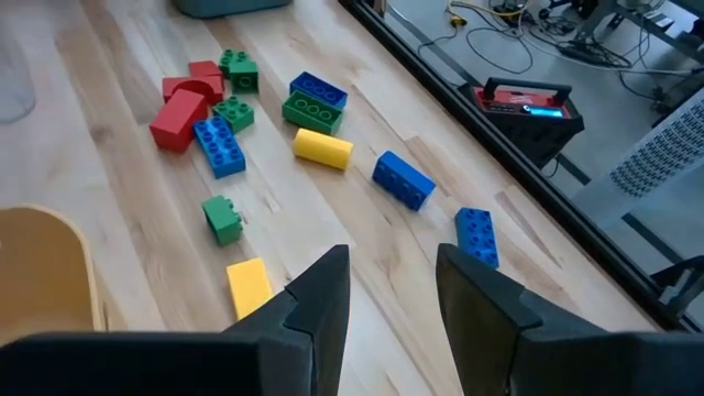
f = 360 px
The arm must reach the small green block seen at (233, 109), starting from the blue block seen at (397, 176); which direction across the image is that, right or left?
left
If someone at the camera is told to take the rightmost of the two, which do they pick, the small green block seen at (233, 109) or the blue block seen at (397, 176)?
the blue block
